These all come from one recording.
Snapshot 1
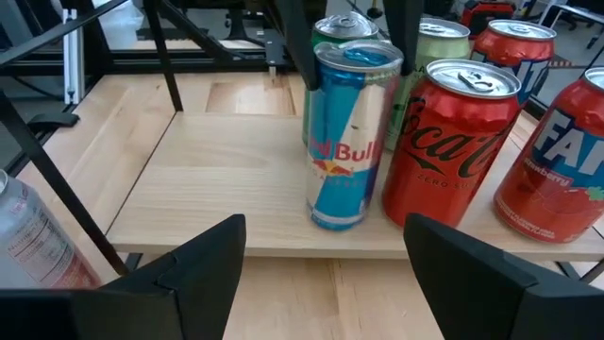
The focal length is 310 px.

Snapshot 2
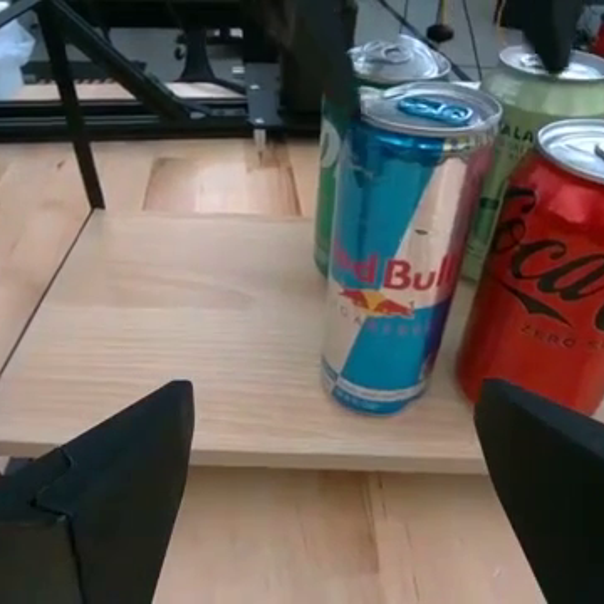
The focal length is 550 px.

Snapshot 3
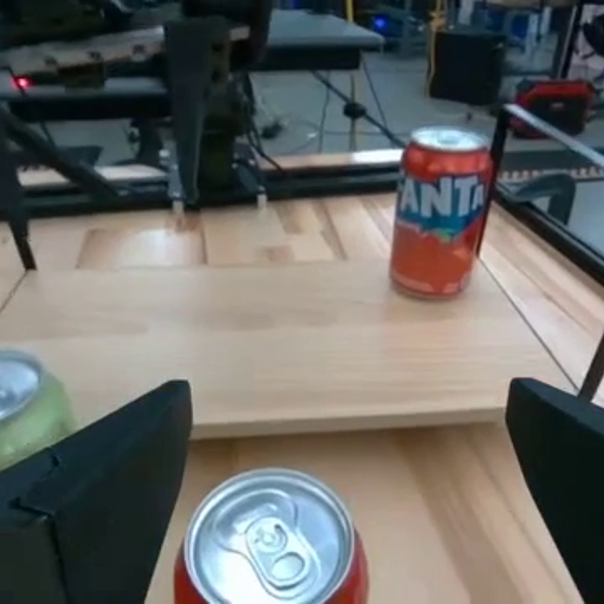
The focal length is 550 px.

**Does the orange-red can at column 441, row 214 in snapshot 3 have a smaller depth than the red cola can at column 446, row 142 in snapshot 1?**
No.

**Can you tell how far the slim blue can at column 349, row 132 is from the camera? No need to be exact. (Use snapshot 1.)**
19 cm.

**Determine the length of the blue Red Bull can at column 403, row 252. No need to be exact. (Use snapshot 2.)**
14 cm.

